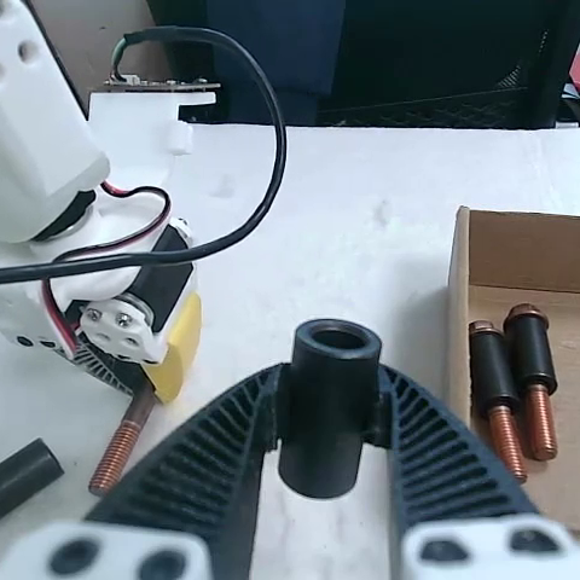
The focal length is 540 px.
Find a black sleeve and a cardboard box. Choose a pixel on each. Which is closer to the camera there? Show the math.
Black sleeve: pixel (326, 428), depth ≈ 12.8 cm
Cardboard box: pixel (578, 248), depth ≈ 28.9 cm
Compare the depths: 12.8 < 28.9
Answer: black sleeve
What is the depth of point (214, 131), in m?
0.489
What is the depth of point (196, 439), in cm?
10.3
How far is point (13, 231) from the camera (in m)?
0.166
